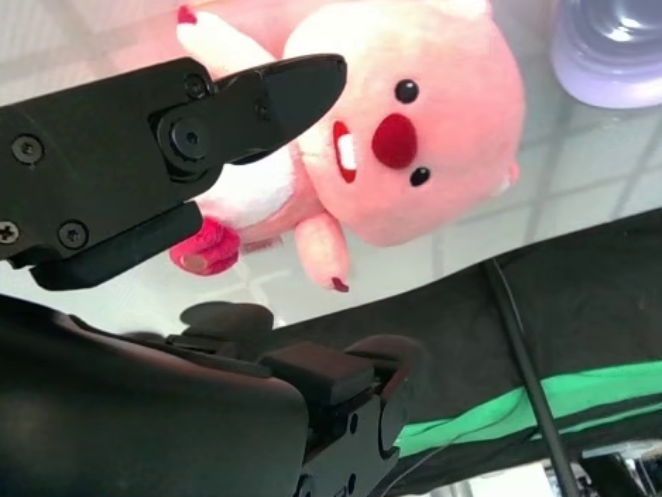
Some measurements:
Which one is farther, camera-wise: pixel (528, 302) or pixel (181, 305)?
pixel (528, 302)

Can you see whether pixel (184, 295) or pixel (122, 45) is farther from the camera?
pixel (184, 295)

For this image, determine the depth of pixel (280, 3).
26.3 centimetres

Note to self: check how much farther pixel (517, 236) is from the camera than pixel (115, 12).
31.4 centimetres

